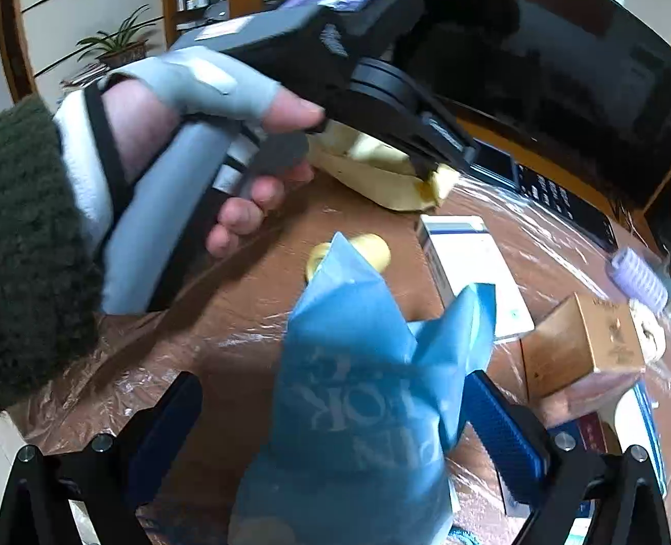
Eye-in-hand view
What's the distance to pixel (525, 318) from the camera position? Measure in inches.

Somewhere near 6.5 inches.

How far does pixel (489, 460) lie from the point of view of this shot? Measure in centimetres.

I'd say 12.9 centimetres.

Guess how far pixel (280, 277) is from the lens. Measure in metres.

0.186 metres from the camera.

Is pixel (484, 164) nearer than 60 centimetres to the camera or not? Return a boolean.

true

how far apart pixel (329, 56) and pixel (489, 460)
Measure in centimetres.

Roughly 19.6 centimetres in a straight line.

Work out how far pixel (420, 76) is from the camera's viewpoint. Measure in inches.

Roughly 39.0 inches.

